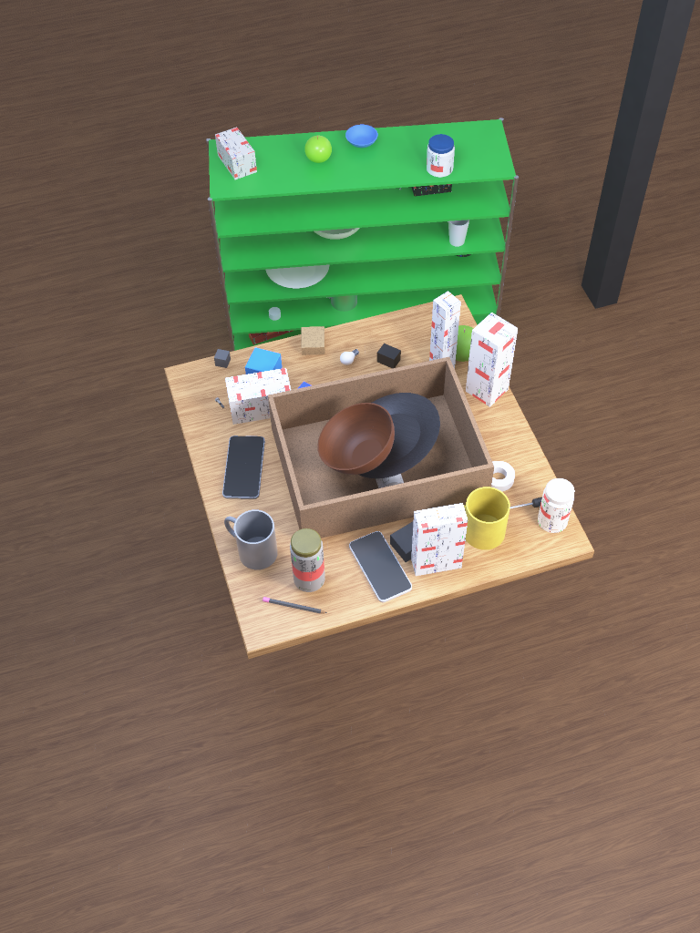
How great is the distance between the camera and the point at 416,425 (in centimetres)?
233.3

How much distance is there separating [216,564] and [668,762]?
1.36 metres

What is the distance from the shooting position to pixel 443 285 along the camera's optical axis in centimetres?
350.4

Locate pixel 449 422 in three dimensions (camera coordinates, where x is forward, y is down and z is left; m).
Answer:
(2.453, -0.097, -0.219)

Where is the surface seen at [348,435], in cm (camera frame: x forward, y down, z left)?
(235.4, -6.6, 0.3)

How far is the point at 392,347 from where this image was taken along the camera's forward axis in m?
2.54

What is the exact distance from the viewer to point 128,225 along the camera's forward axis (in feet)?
13.45

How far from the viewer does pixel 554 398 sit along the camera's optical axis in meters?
3.60

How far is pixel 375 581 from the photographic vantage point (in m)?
2.22

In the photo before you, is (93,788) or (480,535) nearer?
(480,535)

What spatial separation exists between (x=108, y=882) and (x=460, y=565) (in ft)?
4.18

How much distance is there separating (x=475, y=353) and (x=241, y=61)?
2.79 m

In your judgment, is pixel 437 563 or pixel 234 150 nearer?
pixel 437 563

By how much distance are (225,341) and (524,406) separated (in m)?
1.02

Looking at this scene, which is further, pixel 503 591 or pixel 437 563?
pixel 503 591

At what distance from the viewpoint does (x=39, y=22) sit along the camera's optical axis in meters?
4.84

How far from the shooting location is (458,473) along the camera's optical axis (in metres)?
2.23
